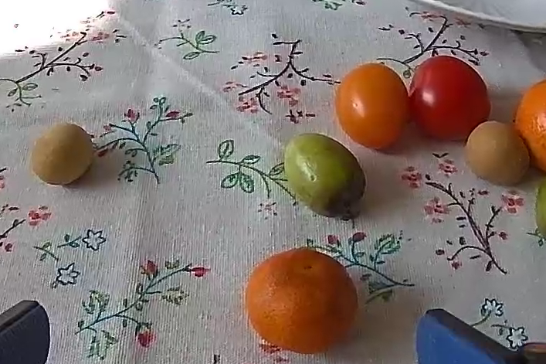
Is the orange at pixel x=300, y=299 narrow enough to fit in a gripper that opens to 0.7 in?
Answer:
No.
which way does the floral cloth at pixel x=167, y=6 need to move to get to the orange at pixel x=300, y=299? left or right?
Answer:
Right.
On the image's horizontal axis, does the floral cloth at pixel x=167, y=6 fall left or right of the green fruit at pixel x=326, y=177?
Answer:
Left.
From what you can see, is the green fruit at pixel x=326, y=177 narrow enough to fit between fingers opened to 2.7 in?
Answer:
Yes.
